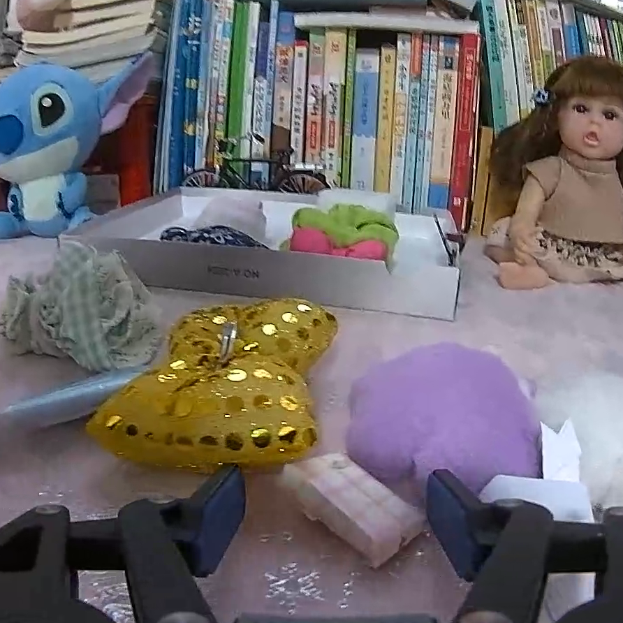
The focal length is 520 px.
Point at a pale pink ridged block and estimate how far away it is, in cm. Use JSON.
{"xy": [357, 514], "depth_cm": 15.3}
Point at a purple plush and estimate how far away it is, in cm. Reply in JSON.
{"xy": [441, 423], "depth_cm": 18.3}
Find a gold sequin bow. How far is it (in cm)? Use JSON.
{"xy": [218, 395], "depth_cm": 16.7}
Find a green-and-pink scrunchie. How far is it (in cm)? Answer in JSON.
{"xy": [343, 231], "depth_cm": 33.6}
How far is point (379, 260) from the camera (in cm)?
32.1
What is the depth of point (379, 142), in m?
0.565
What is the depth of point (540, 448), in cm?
16.9
